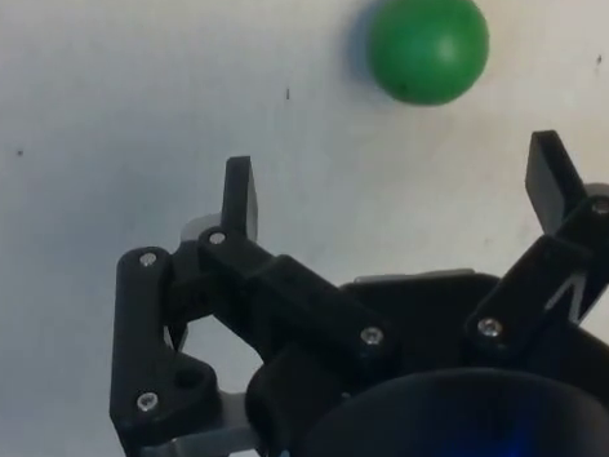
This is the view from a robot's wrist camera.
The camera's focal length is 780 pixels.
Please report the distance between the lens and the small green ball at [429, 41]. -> about 272 mm
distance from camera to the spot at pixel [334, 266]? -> about 376 mm
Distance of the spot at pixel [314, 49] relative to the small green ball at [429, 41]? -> about 56 mm
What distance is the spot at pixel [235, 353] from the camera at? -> about 406 mm
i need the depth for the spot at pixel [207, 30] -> about 304 mm
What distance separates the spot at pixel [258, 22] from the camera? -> about 304 mm
